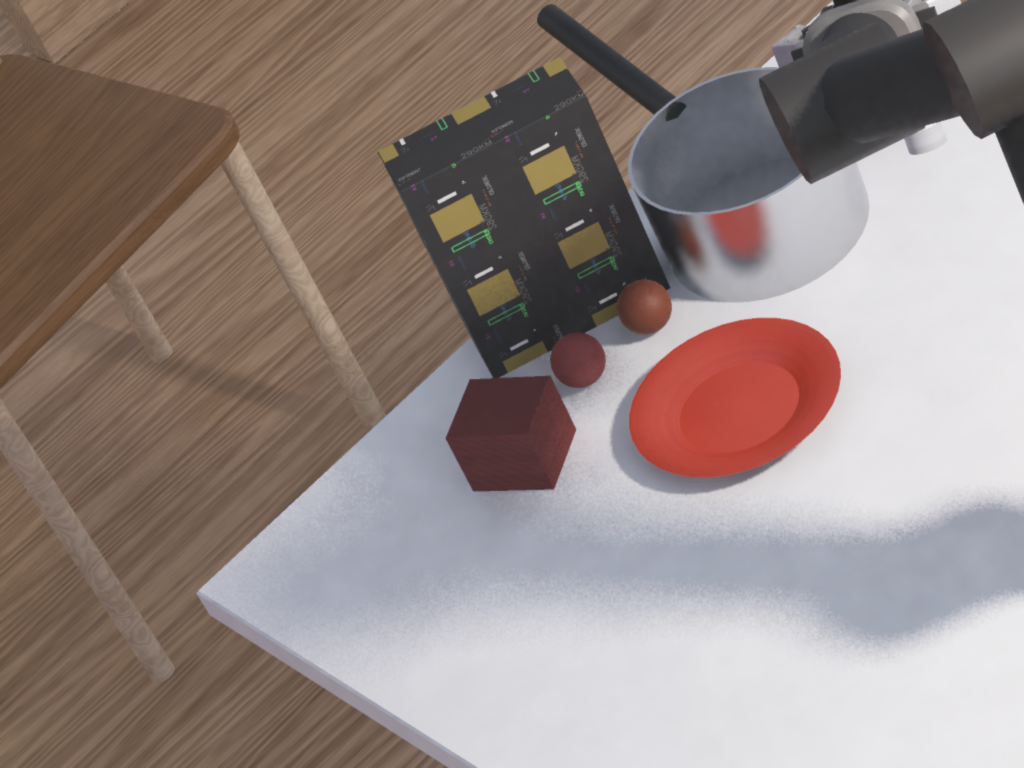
Operator: What's the range from the camera to the pot at 721,170?
[A] 2.52 meters [B] 1.24 meters [C] 5.11 meters
Robot: [A]
Operator: Give me the range from the camera to the box at 524,215.
[A] 14.61 meters [B] 2.37 meters [C] 7.97 meters [D] 4.35 meters
Robot: [B]
Operator: Does point 443,242 lie beyond 0.95 meters of the camera?
[A] No [B] Yes
Robot: [B]
Operator: Quick one: depth of the ball at 644,307?
[A] 0.57 meters [B] 2.39 meters [C] 1.17 meters
Robot: [B]
Operator: Distance of the plate at 735,397 from the lens?
[A] 1.58 meters [B] 1.07 meters [C] 2.33 meters [D] 0.72 meters
Robot: [C]
Operator: Find the distance between point 727,440 and the camera.
[A] 2.30 meters [B] 4.10 meters [C] 1.29 meters
Robot: [A]
